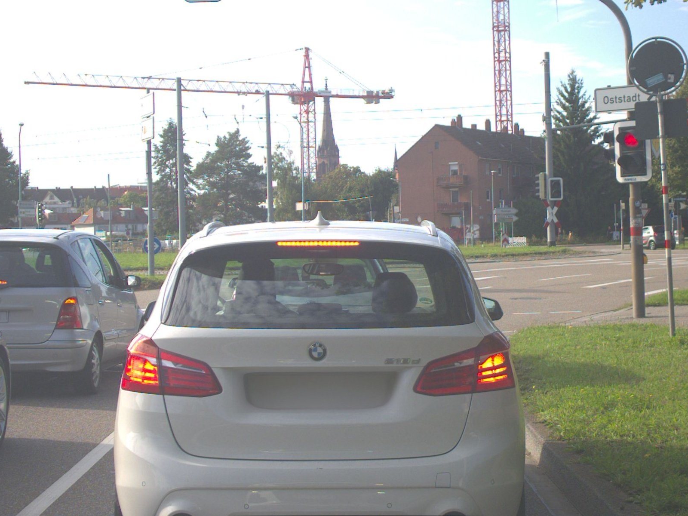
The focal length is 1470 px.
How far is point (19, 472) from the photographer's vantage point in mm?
9385

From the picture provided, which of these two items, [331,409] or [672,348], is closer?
[331,409]

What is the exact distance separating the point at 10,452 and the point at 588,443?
398 centimetres

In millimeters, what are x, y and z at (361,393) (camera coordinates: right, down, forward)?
(72, 542, 5949)

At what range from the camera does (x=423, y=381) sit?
5.88 m

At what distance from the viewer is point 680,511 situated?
23.0 feet

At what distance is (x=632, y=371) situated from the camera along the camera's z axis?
44.7 feet

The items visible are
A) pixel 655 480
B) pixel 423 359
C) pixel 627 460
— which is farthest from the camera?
pixel 627 460

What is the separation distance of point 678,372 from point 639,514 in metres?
6.73

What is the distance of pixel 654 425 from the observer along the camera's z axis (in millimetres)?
9821

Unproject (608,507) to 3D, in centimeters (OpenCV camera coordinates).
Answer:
(137, 128, 765)

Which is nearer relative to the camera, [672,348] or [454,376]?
[454,376]

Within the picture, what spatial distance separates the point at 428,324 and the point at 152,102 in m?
33.8

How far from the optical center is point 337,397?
5.88 m

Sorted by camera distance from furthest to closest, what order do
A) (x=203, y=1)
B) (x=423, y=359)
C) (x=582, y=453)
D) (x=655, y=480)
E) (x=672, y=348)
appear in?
(x=203, y=1) > (x=672, y=348) > (x=582, y=453) > (x=655, y=480) > (x=423, y=359)

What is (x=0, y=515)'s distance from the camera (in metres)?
8.02

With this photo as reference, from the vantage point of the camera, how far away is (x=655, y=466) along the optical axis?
8.20 meters

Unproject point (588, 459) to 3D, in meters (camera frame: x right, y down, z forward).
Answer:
(1.51, 1.23, 9.06)

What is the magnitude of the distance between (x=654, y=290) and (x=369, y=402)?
2765 cm

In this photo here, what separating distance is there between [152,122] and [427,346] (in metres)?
33.7

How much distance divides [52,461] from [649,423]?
4.04 meters

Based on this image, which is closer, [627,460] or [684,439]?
[627,460]

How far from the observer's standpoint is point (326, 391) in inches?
232
